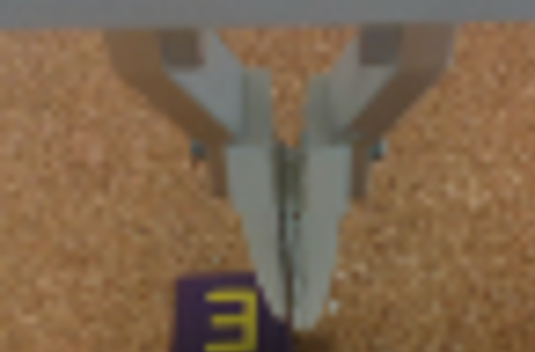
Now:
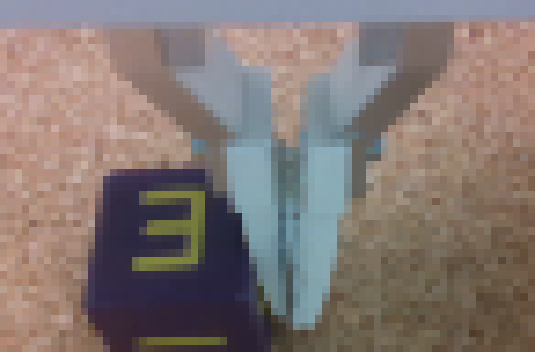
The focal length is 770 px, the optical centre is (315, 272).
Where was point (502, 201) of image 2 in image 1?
hidden
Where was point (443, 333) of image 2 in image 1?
out of view
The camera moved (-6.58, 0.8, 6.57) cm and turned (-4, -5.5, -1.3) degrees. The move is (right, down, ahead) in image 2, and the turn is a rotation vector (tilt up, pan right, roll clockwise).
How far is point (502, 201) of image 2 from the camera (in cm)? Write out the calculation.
Same point in image 1: hidden, so can't triangulate
Depth ~ 20.1 cm
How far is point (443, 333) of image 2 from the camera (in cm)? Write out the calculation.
Same point in image 1: out of view, so can't triangulate
Depth ~ 18.2 cm
